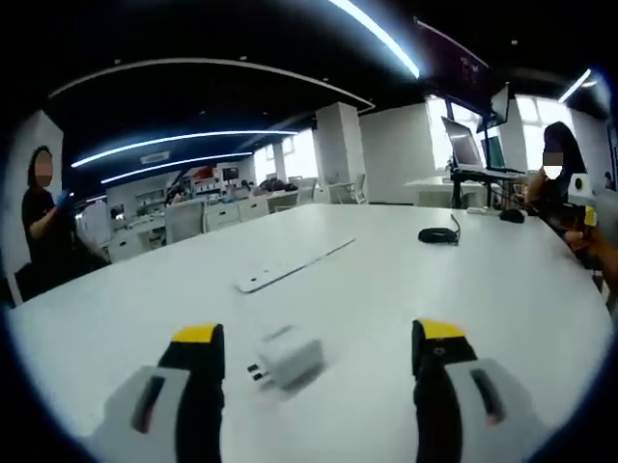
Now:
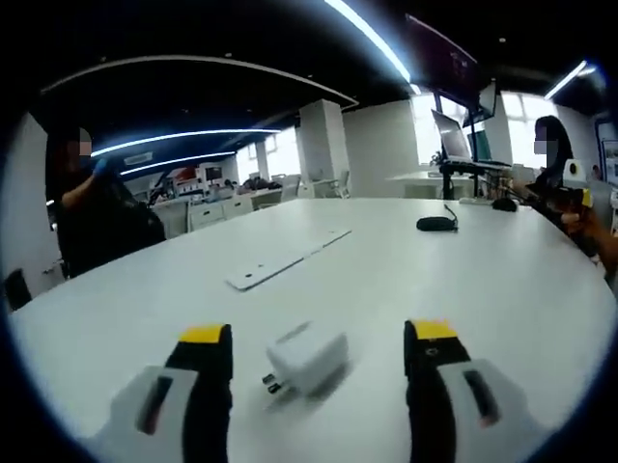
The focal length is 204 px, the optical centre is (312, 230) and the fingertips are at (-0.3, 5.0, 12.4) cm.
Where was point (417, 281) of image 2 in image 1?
[416, 292]
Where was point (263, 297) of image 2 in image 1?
[266, 301]
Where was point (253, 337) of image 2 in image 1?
[250, 335]
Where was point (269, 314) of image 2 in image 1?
[267, 316]
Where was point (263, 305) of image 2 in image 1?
[263, 308]
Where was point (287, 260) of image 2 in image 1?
[291, 266]
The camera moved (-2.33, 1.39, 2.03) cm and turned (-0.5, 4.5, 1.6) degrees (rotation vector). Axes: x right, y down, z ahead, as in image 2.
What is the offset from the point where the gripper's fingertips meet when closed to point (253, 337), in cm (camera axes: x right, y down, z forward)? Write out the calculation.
Same point in image 1: (250, 335)
Lens distortion: noticeable, but triangulation still works here
Without the rotation = (250, 335) rotated by (0.5, -4.5, -1.6) degrees = (235, 338)
Parallax in x = 235 − 253 = -18 px
Pixels from centre = 235 − 312 = -77 px
Depth = (focal length × move right − pixels from centre × move ahead) ÷ parallax = (204 × (-2.33) − (-77) × 2.03) ÷ (-18) = (-475.32 − (-156.31)) ÷ (-18) = -319.01 ÷ (-18) = 17.7 cm
Right of the camera ≈ -5.9 cm
Down from the camera ≈ 10.6 cm
Offset = (right, down, depth) − fingertips = (-5.9, 10.6, 17.7) − (-0.3, 5.0, 12.4) = (-5.6, 5.6, 5.3) cm
Between the fingers? no
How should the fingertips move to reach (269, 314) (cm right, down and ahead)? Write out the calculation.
Same point in image 1: (267, 316)
Lens distortion: too large to triangulate
Depth ≈ 21.0 cm
Right of the camera ≈ -4.8 cm
Down from the camera ≈ 9.4 cm
Offset = (right, down, depth) − fingertips = (-4.8, 9.4, 21.0) − (-0.3, 5.0, 12.4) = (-4.5, 4.4, 8.6) cm
Between the fingers? no
